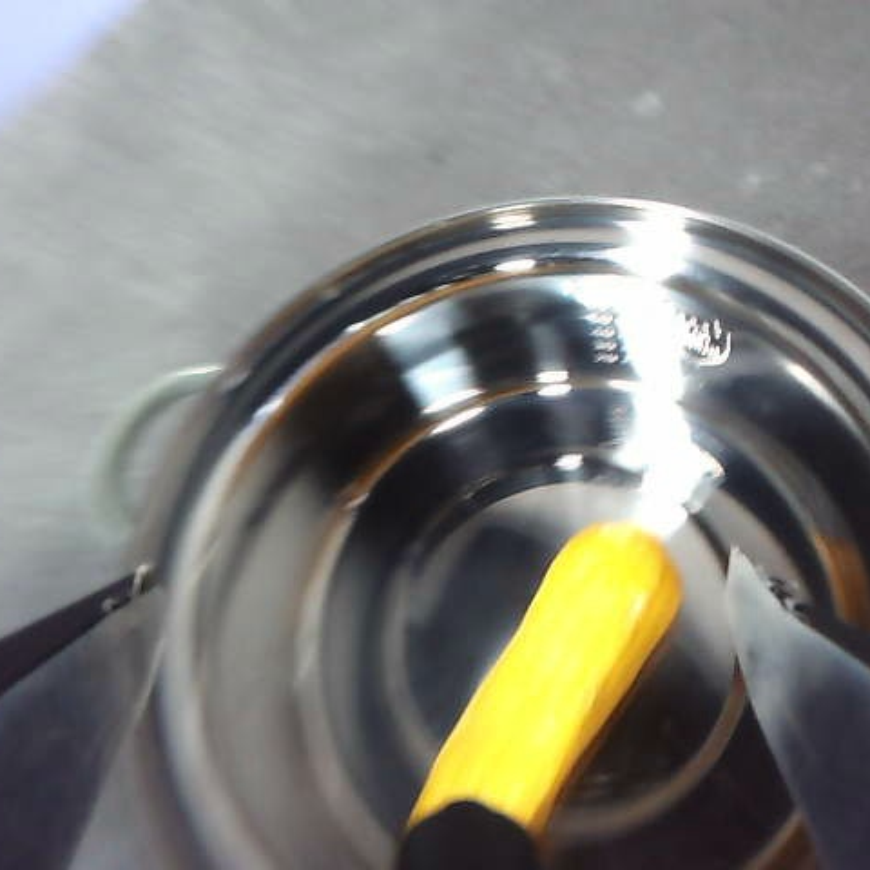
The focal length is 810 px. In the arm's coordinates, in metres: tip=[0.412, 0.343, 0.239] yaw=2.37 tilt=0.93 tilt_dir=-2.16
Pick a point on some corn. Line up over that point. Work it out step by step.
Corn: at (557, 676)
Spot straight below the gripper: (544, 735)
Offset right in the picture ≈ 0.004 m
Offset up in the picture ≈ 0.017 m
Picture right, in the arm's axes = (cos(yaw), sin(yaw)) = (cos(2.37), sin(2.37)) = (-0.717, 0.697)
Picture up, in the arm's axes = (-sin(yaw), cos(yaw)) = (-0.697, -0.717)
Move = offset right × picture right + offset up × picture up = 0.004 × (-0.717, 0.697) + 0.017 × (-0.697, -0.717) = (-0.015, -0.009) m
Goal = tip + move = (0.412, 0.343) + (-0.015, -0.009) = (0.397, 0.334) m
Distance to move = √((-0.015)² + (-0.009)²) = 0.017 m
Lined up before moving (within 0.02 m)? 0.017 < 0.02, so yes
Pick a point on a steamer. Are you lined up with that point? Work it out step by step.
Steamer: at (475, 526)
Spot straight below the gripper: (544, 735)
Offset right in the picture ≈ -0.028 m
Offset up in the picture ≈ 0.089 m
Picture right, in the arm's axes = (cos(yaw), sin(yaw)) = (cos(2.37), sin(2.37)) = (-0.717, 0.697)
Picture up, in the arm's axes = (-sin(yaw), cos(yaw)) = (-0.697, -0.717)
Move = offset right × picture right + offset up × picture up = -0.028 × (-0.717, 0.697) + 0.089 × (-0.697, -0.717) = (-0.042, -0.083) m
Goal = tip + move = (0.412, 0.343) + (-0.042, -0.083) = (0.370, 0.260) m
Distance to move = √((-0.042)² + (-0.083)²) = 0.093 m
Lined up (within 0.02 m)? 0.093 ≥ 0.02, so no
